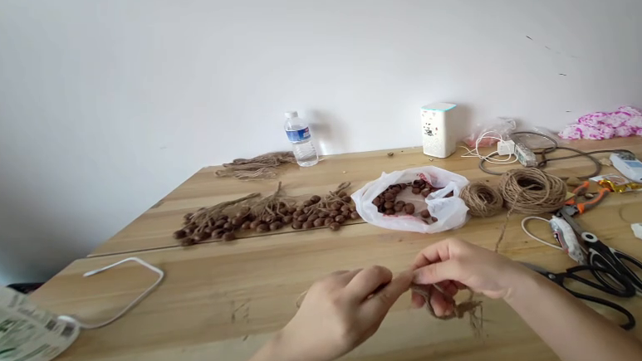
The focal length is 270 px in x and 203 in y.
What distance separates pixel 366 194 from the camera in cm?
55.2

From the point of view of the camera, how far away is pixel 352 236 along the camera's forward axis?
0.588 metres

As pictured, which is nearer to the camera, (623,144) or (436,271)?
(436,271)

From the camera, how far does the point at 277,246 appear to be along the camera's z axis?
625 mm

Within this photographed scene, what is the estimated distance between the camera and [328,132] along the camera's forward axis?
910mm

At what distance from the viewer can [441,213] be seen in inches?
19.73

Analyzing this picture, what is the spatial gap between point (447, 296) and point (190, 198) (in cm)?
77.4

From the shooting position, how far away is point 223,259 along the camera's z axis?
25.15 inches

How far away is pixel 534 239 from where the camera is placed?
437mm

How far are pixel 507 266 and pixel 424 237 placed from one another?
10.90 inches

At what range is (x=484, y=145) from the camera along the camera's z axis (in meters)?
0.761

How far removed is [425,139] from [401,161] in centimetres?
11.7

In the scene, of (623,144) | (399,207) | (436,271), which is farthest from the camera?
(623,144)

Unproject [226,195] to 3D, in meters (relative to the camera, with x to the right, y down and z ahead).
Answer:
(-0.235, 0.043, 0.864)

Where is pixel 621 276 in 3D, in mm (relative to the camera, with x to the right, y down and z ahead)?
(446, 207, 329)

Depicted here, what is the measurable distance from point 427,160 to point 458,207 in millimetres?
327

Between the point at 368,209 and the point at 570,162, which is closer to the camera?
the point at 368,209

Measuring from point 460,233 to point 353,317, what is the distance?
1.113 feet

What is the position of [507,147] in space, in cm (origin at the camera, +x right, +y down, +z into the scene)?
(52.4, -11.0, 64.6)

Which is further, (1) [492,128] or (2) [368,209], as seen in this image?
(1) [492,128]

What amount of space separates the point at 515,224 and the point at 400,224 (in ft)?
0.773

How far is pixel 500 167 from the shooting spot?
2.152 feet

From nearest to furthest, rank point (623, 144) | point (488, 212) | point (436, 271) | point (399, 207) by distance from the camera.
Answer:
point (436, 271)
point (488, 212)
point (399, 207)
point (623, 144)
